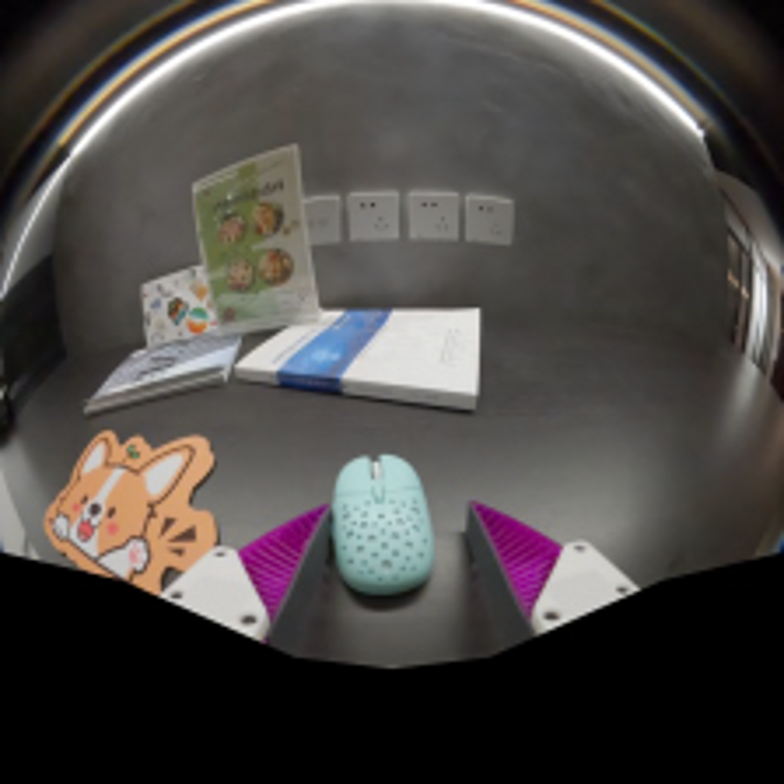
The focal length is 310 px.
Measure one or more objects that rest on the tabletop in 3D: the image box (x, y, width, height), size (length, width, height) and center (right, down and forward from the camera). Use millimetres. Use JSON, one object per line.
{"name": "mint green computer mouse", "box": [332, 455, 102, 140], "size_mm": [75, 50, 47], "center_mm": [-5, 80, 162]}

